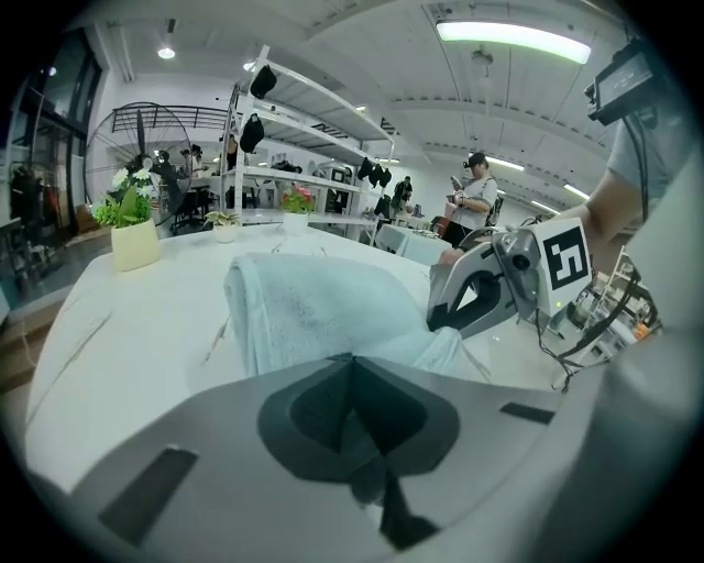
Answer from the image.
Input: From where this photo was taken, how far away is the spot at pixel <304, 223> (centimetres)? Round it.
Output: Its depth is about 49 centimetres.
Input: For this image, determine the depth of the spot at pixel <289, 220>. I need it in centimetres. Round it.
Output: 46 centimetres or so.
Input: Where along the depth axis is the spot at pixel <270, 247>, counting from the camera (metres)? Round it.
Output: Close to 0.36 metres.
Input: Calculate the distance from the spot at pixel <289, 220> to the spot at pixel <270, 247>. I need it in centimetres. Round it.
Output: Close to 14 centimetres.
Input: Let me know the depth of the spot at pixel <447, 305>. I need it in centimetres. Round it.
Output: Close to 15 centimetres.
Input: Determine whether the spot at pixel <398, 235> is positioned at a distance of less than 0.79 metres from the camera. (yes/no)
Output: no
